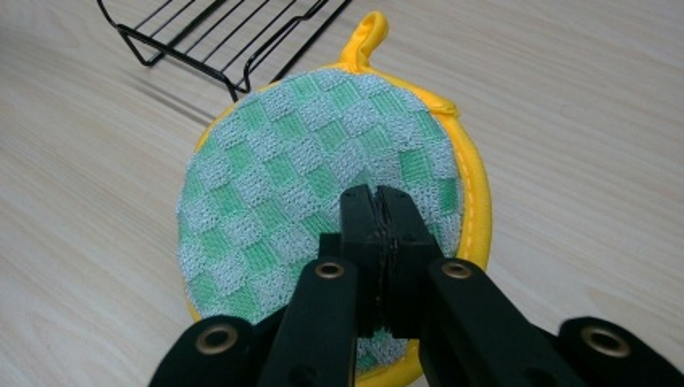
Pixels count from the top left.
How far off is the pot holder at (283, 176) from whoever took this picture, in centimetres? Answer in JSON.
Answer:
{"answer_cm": 12.6}
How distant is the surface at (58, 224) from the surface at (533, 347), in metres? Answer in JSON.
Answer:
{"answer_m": 0.291}
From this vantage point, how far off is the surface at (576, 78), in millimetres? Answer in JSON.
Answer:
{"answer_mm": 288}
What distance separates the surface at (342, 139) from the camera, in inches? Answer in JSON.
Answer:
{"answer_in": 4.9}
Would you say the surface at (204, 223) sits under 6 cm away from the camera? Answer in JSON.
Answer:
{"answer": false}
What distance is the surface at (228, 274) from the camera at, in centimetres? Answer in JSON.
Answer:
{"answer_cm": 12.1}
